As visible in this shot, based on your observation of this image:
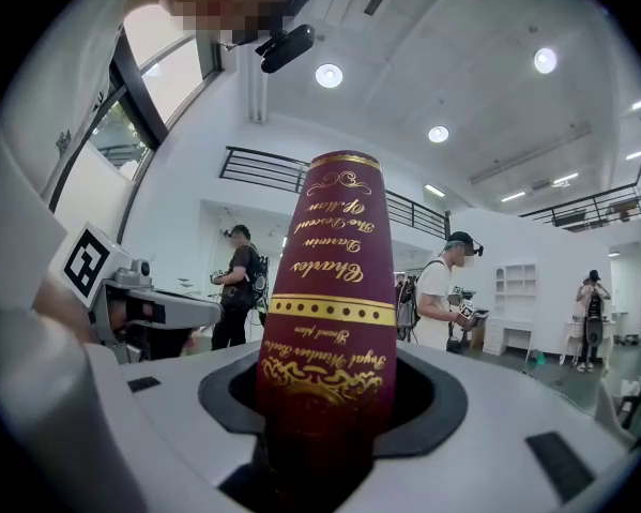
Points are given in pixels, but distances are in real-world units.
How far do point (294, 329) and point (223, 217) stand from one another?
14.654 feet

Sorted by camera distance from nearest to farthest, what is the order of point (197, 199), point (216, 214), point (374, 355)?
point (374, 355) < point (197, 199) < point (216, 214)

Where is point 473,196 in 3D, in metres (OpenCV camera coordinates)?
(6.439, -2.600, 4.951)

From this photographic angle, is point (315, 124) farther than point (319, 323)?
Yes

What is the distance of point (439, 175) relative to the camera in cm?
433.3

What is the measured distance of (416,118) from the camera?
309.7 centimetres

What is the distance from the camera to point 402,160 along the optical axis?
3.926 meters

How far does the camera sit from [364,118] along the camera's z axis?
3.417m

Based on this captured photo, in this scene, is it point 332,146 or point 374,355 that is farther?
point 332,146

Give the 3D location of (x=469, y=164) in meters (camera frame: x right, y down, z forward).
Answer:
(5.200, -3.318, 3.925)

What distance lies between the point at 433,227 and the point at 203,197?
590.7 centimetres

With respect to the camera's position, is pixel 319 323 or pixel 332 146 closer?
pixel 319 323

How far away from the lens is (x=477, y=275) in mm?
2950

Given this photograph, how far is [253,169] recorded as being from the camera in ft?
9.694

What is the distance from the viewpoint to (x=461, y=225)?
11.929 feet

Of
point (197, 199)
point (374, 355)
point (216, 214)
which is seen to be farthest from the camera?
point (216, 214)

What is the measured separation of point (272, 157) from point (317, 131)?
148.3 cm

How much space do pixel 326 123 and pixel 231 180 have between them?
2728 mm

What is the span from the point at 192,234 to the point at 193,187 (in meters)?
0.782

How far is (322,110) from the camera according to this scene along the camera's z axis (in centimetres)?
324.9

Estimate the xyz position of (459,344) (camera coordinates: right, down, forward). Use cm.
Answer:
(219.4, 140.1, 184.5)

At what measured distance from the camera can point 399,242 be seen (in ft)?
11.392

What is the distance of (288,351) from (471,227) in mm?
5297
